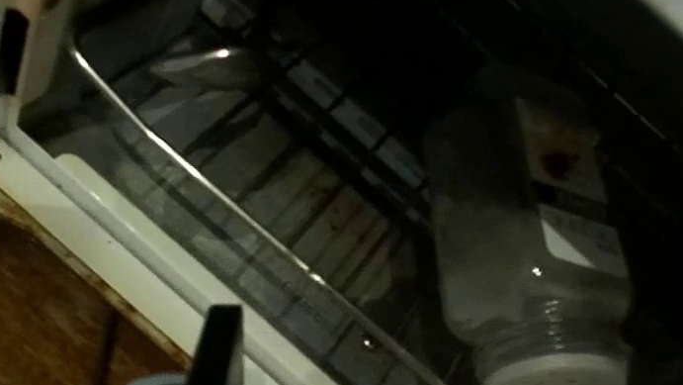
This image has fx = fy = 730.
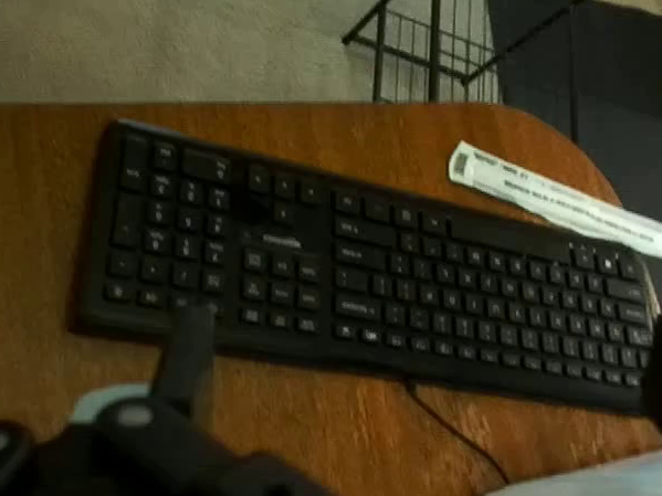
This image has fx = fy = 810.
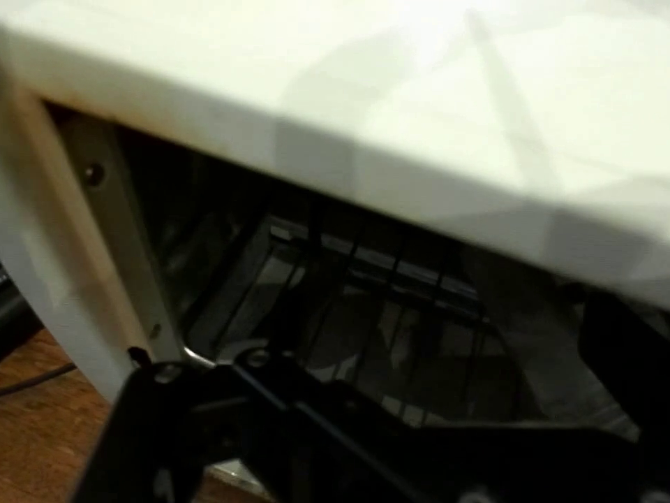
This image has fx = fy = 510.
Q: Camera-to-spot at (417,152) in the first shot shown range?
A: 28.5 cm
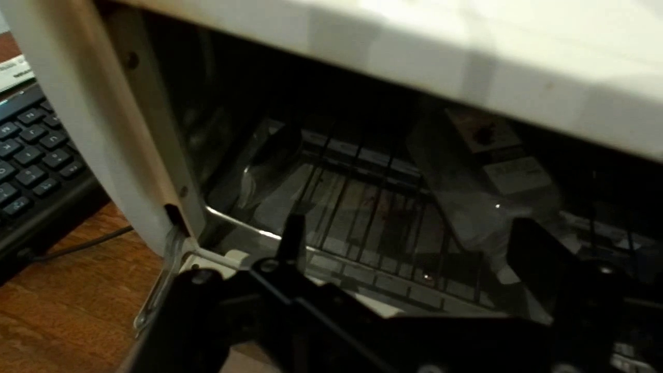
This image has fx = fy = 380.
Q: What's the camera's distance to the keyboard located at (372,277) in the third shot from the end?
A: 54.8 cm
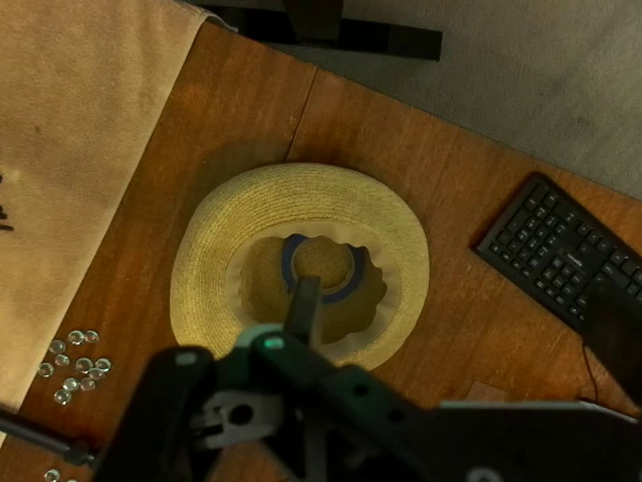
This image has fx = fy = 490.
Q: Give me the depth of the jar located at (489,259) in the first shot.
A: 21.3 cm
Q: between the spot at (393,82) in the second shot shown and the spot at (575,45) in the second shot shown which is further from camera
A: the spot at (575,45) in the second shot shown
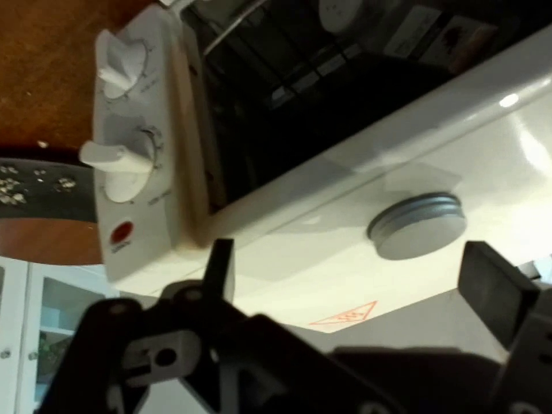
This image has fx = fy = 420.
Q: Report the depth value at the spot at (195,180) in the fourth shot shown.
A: 18.9 cm
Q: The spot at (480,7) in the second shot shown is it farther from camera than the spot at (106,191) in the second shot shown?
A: yes
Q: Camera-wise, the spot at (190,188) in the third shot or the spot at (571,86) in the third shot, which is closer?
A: the spot at (571,86) in the third shot
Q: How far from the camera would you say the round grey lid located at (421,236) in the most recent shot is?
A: 18.6 cm
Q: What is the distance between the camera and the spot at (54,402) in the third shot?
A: 25.0 cm
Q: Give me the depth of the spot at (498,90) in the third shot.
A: 8.8 cm
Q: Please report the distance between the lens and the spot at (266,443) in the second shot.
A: 49.8 cm
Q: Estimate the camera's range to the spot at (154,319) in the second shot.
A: 46.7 cm
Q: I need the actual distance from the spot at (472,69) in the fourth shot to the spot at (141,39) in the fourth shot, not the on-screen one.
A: 10.4 cm
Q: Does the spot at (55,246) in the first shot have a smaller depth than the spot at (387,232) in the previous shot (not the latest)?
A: yes
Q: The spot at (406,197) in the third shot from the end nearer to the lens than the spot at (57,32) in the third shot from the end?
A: no
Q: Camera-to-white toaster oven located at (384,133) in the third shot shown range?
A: 8.1 cm
